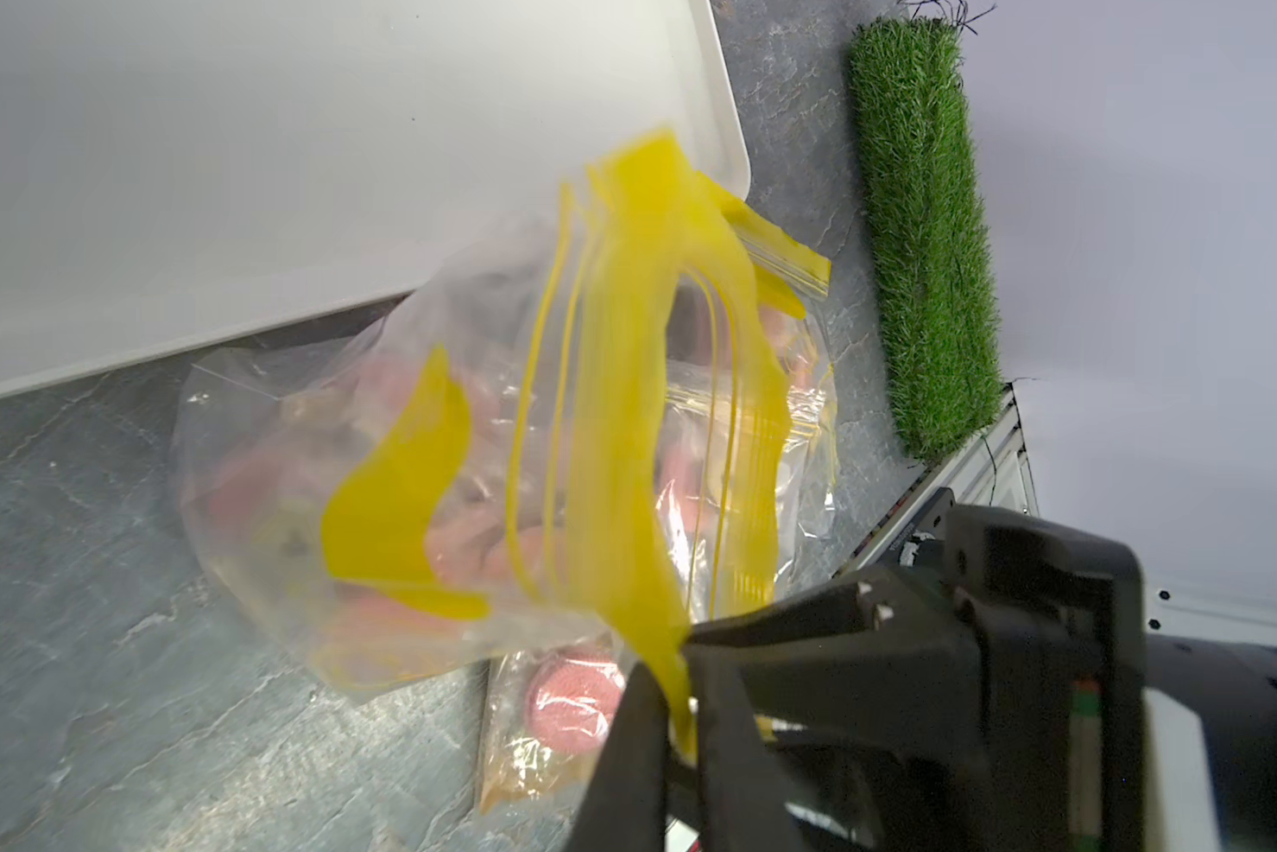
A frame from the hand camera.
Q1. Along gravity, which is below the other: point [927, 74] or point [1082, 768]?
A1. point [927, 74]

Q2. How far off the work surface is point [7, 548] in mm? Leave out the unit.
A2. 0

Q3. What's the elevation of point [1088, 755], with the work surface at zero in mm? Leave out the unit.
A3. 238

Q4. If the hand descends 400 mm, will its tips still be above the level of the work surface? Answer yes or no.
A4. No.

